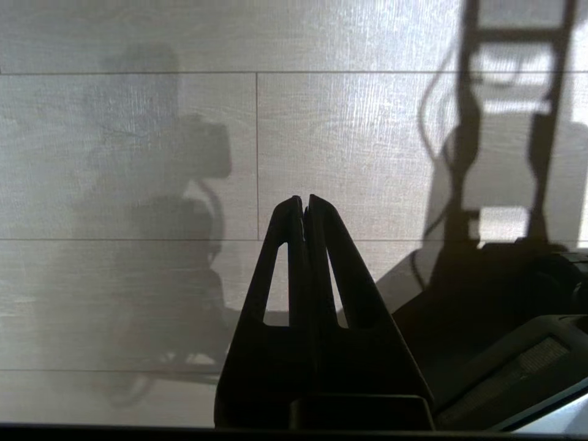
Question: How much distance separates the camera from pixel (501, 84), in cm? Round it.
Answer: 45 centimeters from the camera.

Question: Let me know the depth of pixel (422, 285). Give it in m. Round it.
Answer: 0.52 meters, roughly.

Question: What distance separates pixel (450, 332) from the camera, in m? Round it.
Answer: About 0.54 meters from the camera.

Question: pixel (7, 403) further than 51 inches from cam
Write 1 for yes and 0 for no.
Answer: 0

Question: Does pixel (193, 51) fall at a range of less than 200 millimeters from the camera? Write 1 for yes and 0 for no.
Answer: 0

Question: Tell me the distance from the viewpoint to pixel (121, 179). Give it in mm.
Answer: Close to 464 millimeters.

